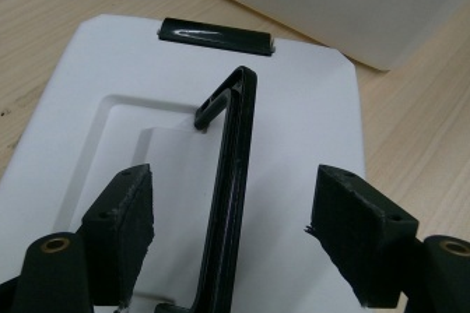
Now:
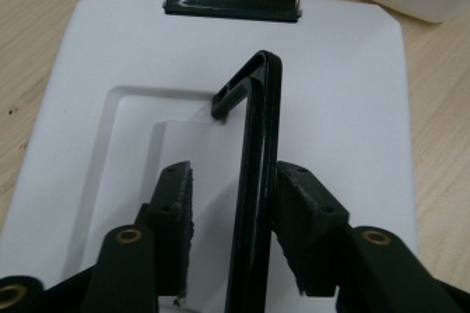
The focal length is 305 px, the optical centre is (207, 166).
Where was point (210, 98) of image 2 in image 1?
[194, 111]
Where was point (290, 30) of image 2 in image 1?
[265, 61]
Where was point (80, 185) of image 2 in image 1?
[67, 178]
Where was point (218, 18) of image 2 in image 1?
[205, 47]
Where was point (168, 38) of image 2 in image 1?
[160, 59]
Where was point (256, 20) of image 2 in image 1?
[237, 51]
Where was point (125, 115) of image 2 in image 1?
[115, 120]
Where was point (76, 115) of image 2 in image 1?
[70, 116]
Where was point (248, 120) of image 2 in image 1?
[227, 121]
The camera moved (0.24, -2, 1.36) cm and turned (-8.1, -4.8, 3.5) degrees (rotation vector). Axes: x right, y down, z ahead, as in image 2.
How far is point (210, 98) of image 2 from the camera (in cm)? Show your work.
Same point in image 1: (194, 111)
Lens distortion: small
With the camera's turn undone = (194, 111) rotated by (8.1, 4.8, -3.5) degrees = (215, 65)
Disparity in y = 65 - 98 = -33 px
Pixels from centre = 65 - 166 = -101 px
Depth = (focal length × move down - pixels from centre × move ahead) / disparity = (305 × (-2) - (-101) × 1.36) / (-33) = (-610 - (-137.36)) / (-33) = -472.64 / (-33) = 14.3 cm
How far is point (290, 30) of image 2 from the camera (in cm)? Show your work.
Same point in image 1: (265, 61)
Lens distortion: small
With the camera's turn undone = (265, 61) rotated by (8.1, 4.8, -3.5) degrees = (288, 3)
Disparity in y = 3 - 30 = -27 px
Pixels from centre = 3 - 166 = -163 px
Depth = (focal length × move down - pixels from centre × move ahead) / disparity = (305 × (-2) - (-163) × 1.36) / (-27) = (-610 - (-221.68)) / (-27) = -388.32 / (-27) = 14.4 cm
